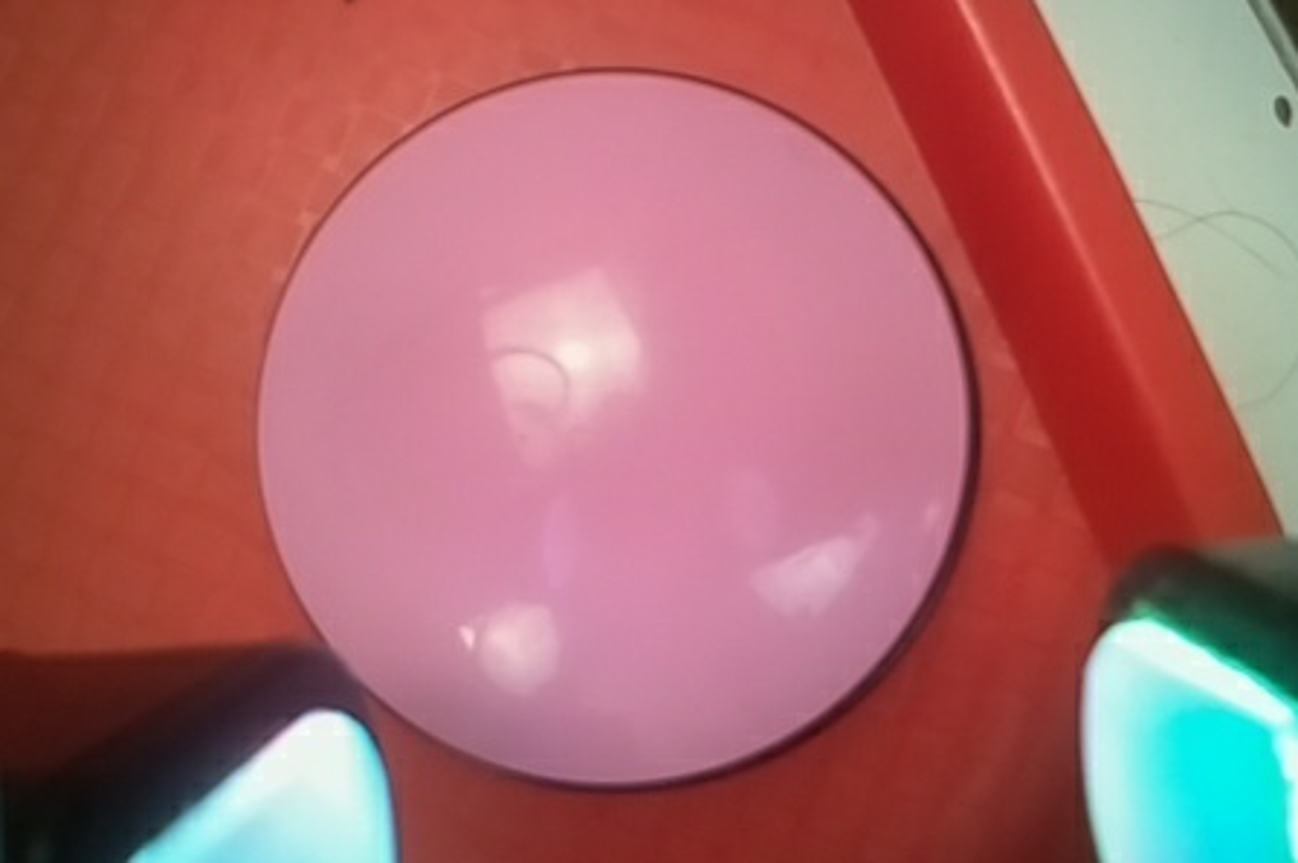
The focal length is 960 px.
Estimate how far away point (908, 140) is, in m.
0.13
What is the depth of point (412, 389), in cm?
9.2
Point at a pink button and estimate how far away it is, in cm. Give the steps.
Location: (618, 450)
Edge pixels: (364, 177), (866, 679)
Span in pixels = sqrt((866 - 364)**2 + (679 - 177)**2) = 710 px
Physical span ~ 7.0 cm
Depth = focal length * physical span / span in pixels = 960 * 7.0 / 710 = 9.5 cm
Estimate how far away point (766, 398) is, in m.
0.09
